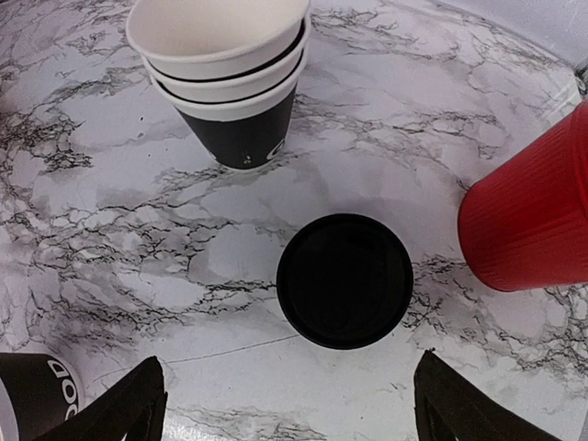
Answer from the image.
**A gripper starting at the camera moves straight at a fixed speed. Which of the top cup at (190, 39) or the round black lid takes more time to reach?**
The round black lid

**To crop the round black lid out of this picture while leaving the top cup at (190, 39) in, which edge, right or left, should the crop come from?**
Right

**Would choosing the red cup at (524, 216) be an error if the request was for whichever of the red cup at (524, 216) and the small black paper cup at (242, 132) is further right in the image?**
No

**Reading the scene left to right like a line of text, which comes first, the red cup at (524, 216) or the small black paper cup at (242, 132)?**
The small black paper cup

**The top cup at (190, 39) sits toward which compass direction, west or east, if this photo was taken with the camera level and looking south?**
East

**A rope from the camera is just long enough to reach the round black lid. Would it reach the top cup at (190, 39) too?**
Yes

